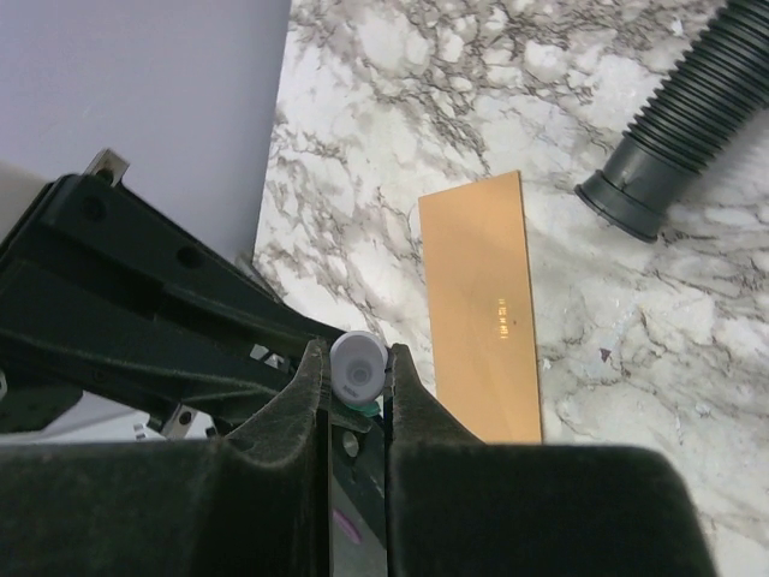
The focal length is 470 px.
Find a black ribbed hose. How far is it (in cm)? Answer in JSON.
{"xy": [716, 87], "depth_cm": 21.3}
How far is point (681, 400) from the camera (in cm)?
27.8
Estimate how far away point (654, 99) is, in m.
0.235
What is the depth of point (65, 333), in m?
0.142
